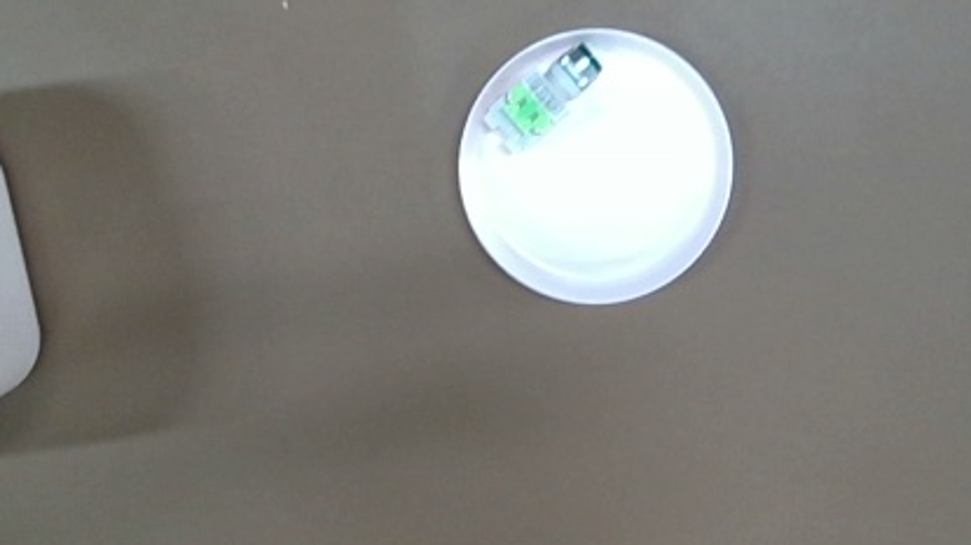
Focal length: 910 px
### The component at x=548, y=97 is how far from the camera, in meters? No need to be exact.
approximately 0.59 m

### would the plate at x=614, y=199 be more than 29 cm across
no

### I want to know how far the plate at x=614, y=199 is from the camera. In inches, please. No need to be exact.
approximately 25 in

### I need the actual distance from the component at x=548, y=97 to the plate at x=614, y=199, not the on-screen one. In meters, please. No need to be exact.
approximately 0.09 m

